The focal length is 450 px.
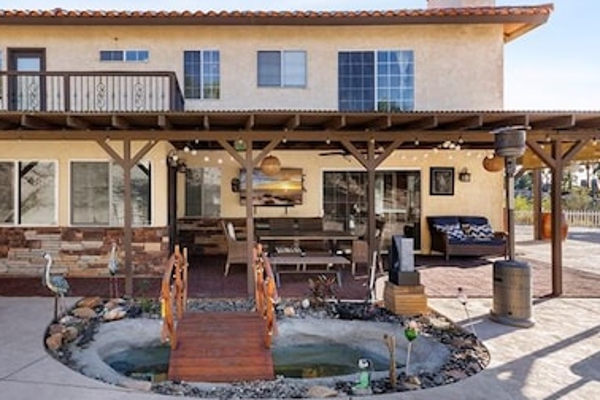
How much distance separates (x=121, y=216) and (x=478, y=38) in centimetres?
1001

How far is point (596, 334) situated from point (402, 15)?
8033 millimetres

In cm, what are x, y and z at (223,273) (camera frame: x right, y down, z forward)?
(-171, 160, 973)

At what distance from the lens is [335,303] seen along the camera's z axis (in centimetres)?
748

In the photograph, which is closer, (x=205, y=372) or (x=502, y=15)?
(x=205, y=372)

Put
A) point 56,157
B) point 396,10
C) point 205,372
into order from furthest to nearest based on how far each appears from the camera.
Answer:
1. point 396,10
2. point 56,157
3. point 205,372

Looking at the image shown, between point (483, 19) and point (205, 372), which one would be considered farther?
point (483, 19)

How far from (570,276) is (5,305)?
36.0 feet

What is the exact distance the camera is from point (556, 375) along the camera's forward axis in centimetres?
519

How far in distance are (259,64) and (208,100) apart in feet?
5.35

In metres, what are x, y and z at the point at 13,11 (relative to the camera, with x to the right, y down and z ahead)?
(-6.82, -4.48, 9.71)

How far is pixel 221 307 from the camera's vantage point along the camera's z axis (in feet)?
24.1

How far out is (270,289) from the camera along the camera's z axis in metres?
5.90

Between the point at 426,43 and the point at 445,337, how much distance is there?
8.32m

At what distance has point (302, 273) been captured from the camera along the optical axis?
9.63 m

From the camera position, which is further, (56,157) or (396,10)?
(396,10)

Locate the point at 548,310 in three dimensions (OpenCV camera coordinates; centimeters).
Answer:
(382, 171, 781)

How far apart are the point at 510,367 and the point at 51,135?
7.56 m

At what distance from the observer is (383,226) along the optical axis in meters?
12.7

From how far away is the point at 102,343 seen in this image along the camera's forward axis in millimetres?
5906

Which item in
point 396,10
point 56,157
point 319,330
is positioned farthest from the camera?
point 396,10

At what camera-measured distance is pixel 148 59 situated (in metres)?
11.0

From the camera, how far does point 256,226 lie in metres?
12.4
